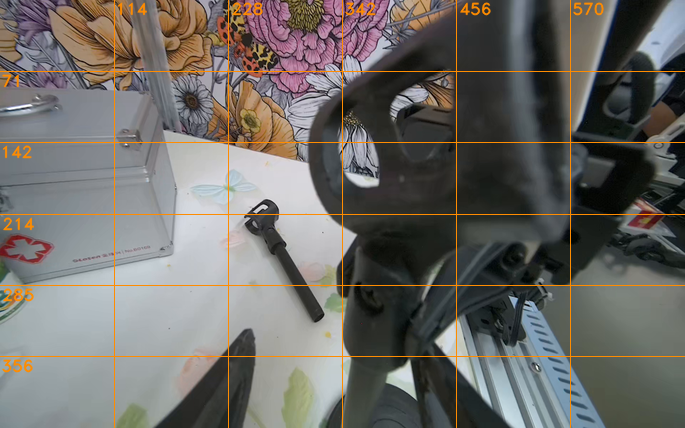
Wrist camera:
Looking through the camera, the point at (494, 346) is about 304 millimeters away.
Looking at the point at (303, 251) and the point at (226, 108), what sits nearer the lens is the point at (303, 251).
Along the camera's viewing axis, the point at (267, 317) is 290 millimeters out.
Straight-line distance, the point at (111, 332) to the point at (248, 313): 137 millimeters.
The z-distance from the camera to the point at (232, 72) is 609 millimeters.
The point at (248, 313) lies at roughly 291 millimeters from the camera.
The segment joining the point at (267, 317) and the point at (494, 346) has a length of 287 millimeters.
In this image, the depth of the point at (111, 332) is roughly 254 millimeters.
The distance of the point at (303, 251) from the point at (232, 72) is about 496 millimeters.
